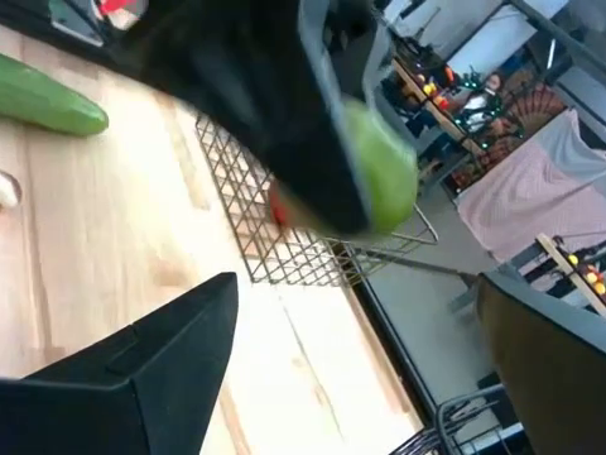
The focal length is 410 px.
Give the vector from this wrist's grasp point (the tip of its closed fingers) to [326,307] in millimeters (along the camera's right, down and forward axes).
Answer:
(9, 73, 357)

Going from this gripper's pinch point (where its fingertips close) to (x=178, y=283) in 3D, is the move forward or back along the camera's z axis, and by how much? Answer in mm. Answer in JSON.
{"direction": "forward", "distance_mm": 242}

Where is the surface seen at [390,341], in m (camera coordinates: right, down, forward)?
(0.105, 0.136, 0.483)

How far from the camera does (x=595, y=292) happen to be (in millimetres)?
2093

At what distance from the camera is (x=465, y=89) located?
11.598 feet

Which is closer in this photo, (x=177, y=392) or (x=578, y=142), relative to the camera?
(x=177, y=392)

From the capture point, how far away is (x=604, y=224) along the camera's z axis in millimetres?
3738

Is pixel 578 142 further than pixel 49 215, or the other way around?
pixel 578 142

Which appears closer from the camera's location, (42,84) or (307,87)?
(307,87)

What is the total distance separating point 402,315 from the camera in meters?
2.422

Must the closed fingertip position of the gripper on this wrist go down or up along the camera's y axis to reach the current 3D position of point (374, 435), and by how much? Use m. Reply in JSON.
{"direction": "down", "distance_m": 0.177}

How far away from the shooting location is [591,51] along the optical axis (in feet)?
13.158

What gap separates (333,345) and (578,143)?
4578mm

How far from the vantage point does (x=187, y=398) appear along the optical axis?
78 millimetres

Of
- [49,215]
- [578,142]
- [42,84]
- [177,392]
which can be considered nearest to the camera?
[177,392]

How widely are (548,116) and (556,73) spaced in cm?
52.5

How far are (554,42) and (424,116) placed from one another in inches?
79.61

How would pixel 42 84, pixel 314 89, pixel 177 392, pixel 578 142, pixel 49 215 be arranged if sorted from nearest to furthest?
pixel 177 392 → pixel 314 89 → pixel 49 215 → pixel 42 84 → pixel 578 142

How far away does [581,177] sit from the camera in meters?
3.898

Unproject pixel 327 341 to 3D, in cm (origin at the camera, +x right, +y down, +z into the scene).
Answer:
(2.6, 11.8, 42.7)

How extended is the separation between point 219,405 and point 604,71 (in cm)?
508.3

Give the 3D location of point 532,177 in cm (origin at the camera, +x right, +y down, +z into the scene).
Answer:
(242.6, -52.8, 417.7)

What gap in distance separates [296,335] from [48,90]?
0.302 m

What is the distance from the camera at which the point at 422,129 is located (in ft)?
11.630

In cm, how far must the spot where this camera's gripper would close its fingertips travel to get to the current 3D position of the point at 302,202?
3.3

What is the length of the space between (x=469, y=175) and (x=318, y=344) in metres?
4.639

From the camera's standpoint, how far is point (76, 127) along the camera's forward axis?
0.368 metres
